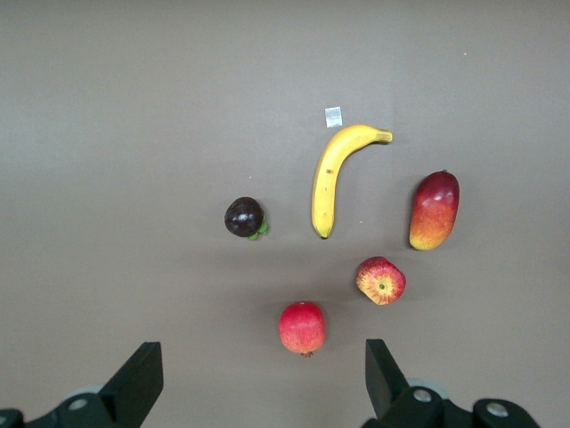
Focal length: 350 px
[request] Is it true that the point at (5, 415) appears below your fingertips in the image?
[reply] yes
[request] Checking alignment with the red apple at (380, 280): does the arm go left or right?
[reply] right
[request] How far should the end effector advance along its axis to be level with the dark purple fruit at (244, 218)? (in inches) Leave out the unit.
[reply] 14.0
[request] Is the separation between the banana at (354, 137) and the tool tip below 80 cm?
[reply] yes
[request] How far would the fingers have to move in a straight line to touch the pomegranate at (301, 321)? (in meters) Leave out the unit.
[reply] 0.372
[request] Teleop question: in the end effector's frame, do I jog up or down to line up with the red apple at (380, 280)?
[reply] down
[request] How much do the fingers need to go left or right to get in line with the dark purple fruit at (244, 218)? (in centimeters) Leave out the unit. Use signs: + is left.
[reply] 5.5
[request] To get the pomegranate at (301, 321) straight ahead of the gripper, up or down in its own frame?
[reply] down
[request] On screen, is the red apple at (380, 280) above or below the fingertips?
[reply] above
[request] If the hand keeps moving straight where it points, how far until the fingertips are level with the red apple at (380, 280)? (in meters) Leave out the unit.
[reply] 0.338
